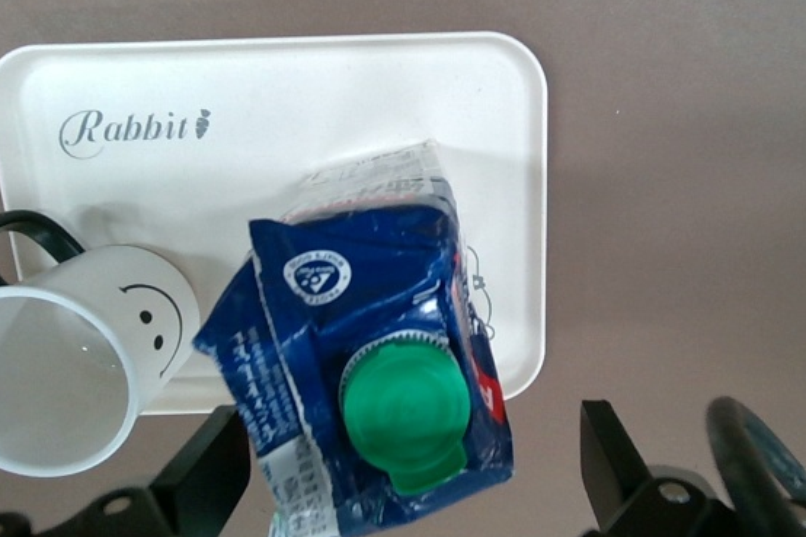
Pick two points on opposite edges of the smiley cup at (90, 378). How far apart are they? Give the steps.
True size ≈ 10.9 cm
Edges: (90, 251), (90, 466)
Apparent size = 466 - 251 = 215 px
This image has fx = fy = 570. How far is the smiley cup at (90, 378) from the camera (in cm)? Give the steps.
Depth = focal length * true size / apparent size = 570 * 10.9 / 215 = 28.9 cm
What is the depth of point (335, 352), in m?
0.129
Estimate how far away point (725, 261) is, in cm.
34.5
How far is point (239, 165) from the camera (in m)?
0.320
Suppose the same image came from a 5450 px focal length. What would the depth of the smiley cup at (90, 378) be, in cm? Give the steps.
Depth = focal length * true size / apparent size = 5450 * 10.9 / 215 = 276.3 cm
